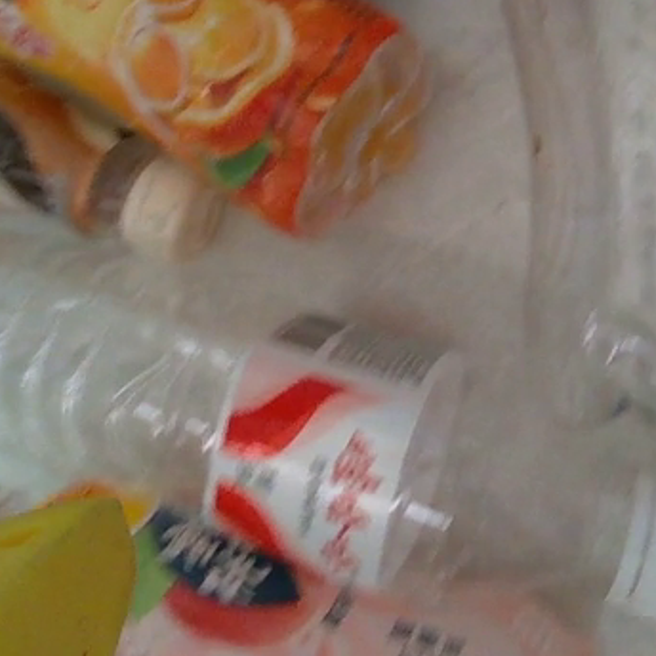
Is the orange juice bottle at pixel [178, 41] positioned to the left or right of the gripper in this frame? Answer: left
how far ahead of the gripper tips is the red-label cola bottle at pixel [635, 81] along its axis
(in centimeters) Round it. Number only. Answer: 10
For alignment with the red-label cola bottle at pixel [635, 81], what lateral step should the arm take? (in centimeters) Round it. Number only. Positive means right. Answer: +4
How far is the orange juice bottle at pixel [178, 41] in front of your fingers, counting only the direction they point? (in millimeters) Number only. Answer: 118
